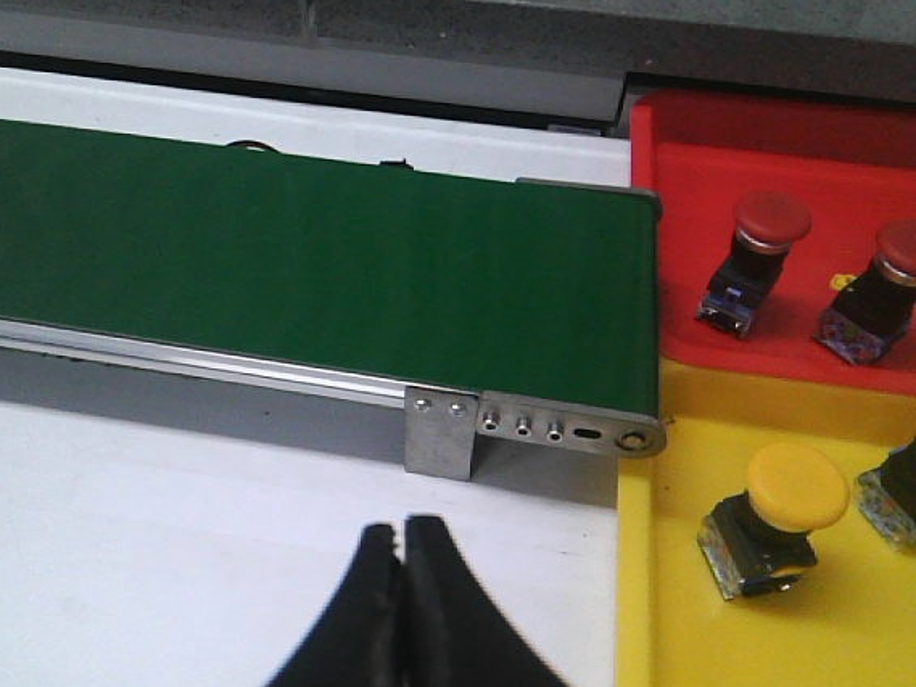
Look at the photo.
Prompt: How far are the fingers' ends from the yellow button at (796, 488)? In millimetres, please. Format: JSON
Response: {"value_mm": 240}

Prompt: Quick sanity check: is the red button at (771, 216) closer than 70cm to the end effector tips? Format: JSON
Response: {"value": true}

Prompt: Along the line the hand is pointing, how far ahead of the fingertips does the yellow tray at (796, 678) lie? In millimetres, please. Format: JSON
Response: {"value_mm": 169}

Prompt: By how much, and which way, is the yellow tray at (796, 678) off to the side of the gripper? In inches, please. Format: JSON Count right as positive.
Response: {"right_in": 6.4}

